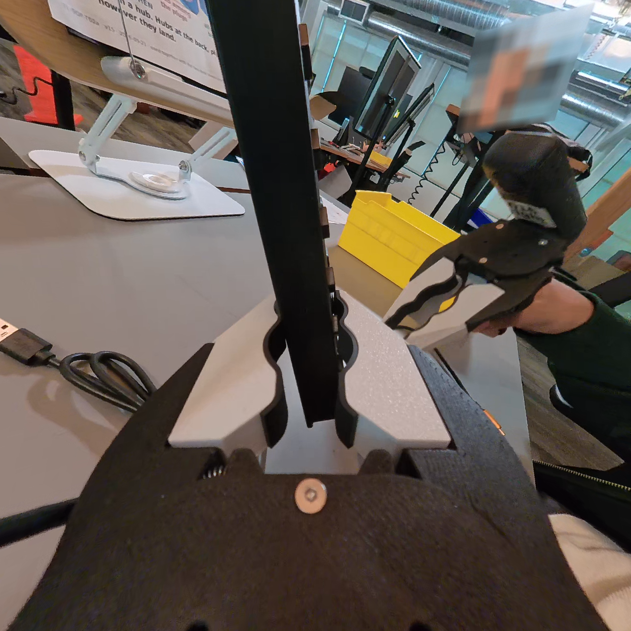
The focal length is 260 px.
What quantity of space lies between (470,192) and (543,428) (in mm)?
1560

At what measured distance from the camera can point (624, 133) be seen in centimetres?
395.5

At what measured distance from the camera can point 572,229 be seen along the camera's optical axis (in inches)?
8.36

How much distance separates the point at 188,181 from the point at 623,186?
9.953 ft

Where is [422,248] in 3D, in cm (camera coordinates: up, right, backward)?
(10.9, 17.5, -43.1)

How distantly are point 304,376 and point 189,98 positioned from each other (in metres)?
0.29

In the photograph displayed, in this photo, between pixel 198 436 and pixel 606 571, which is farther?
pixel 606 571

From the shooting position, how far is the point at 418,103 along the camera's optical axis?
4.334 feet

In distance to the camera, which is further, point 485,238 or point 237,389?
point 485,238

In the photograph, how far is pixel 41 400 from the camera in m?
0.14

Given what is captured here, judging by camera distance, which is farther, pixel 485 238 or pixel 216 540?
pixel 485 238

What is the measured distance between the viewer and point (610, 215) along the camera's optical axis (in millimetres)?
2069

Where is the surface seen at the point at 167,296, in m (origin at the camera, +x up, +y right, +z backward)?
(0.017, -0.133, -0.237)

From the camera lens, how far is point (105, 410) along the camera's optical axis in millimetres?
151

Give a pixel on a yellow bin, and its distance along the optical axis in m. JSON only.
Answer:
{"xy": [392, 235], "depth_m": 0.450}

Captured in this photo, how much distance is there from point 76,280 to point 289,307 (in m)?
0.21

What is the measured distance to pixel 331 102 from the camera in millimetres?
2376

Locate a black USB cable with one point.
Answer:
[102,375]

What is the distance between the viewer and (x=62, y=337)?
0.566 ft

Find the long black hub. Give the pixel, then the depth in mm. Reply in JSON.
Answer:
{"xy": [273, 191], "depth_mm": 80}
